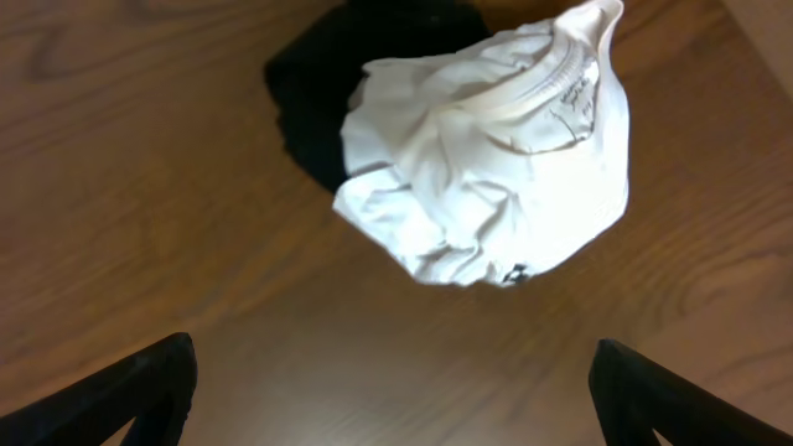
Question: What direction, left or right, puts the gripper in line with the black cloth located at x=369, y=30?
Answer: left

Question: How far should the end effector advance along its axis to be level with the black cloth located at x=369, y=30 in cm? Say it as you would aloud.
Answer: twenty-eight centimetres

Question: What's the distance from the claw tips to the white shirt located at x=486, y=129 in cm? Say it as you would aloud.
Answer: seventeen centimetres

